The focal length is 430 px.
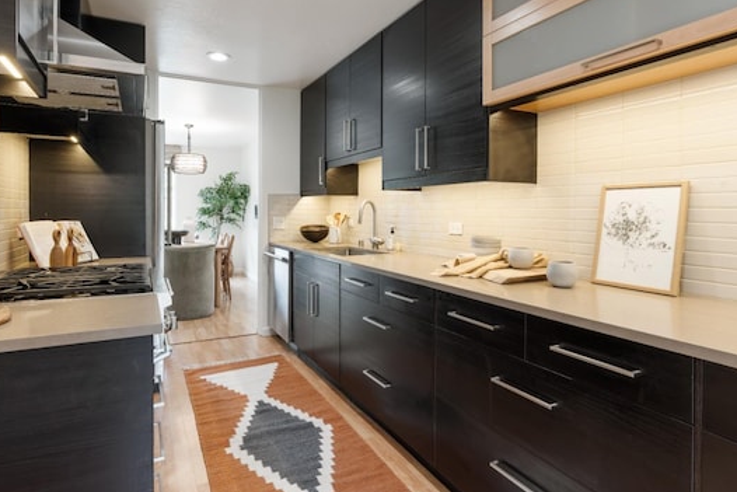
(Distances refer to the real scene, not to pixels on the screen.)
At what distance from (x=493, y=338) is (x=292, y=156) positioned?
123 inches

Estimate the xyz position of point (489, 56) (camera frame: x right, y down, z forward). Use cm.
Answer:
(56, -88, 202)

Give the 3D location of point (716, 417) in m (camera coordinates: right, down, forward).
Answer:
(0.76, 0.37, 1.00)

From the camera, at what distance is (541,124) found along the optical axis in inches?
86.6

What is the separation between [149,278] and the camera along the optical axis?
6.66 feet

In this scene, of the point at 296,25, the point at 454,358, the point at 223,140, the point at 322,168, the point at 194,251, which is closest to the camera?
the point at 454,358

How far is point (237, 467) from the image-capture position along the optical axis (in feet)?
6.55

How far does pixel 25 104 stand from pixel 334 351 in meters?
2.18

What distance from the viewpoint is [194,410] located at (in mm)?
2555

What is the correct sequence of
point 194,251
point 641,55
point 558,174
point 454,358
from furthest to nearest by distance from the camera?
point 194,251 → point 558,174 → point 454,358 → point 641,55

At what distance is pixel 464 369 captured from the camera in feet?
5.70

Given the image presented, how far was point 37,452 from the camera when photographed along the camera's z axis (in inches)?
41.4

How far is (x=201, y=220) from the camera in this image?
7.91 meters

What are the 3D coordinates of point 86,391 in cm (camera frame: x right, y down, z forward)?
(-75, 39, 110)

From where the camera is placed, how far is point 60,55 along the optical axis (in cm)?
140

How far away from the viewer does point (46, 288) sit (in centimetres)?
158

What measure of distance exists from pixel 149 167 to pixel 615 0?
278 centimetres

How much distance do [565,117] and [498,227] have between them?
2.18 feet

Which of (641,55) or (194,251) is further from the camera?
(194,251)

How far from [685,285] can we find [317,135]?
117 inches

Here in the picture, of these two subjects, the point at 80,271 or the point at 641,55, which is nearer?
the point at 641,55

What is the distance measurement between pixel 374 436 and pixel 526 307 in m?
1.30

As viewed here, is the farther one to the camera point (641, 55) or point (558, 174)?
point (558, 174)
